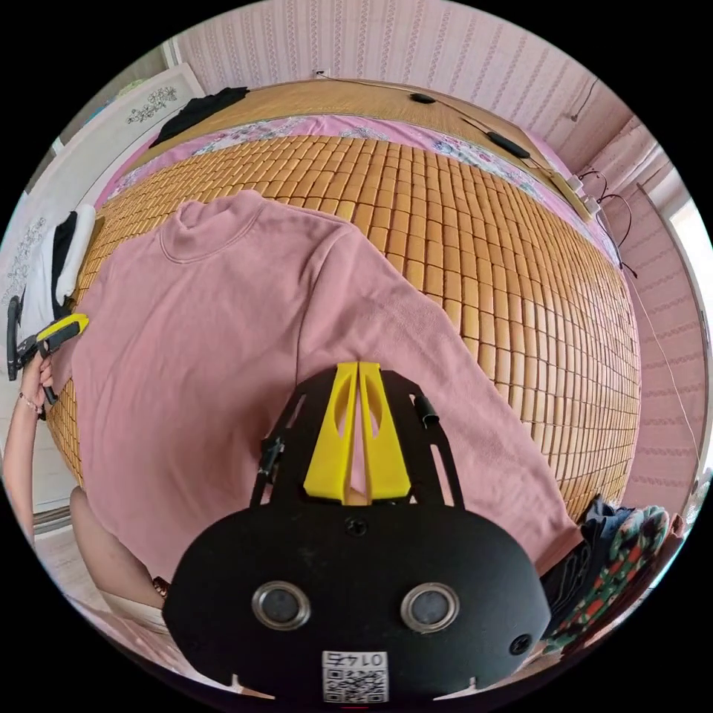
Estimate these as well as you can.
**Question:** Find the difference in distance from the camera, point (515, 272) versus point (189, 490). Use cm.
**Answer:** 7.5

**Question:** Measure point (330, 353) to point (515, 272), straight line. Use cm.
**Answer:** 29.2

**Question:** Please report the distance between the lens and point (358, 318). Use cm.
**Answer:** 19.2

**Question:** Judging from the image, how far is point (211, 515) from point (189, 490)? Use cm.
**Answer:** 3.7

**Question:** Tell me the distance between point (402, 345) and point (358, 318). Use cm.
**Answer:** 4.9

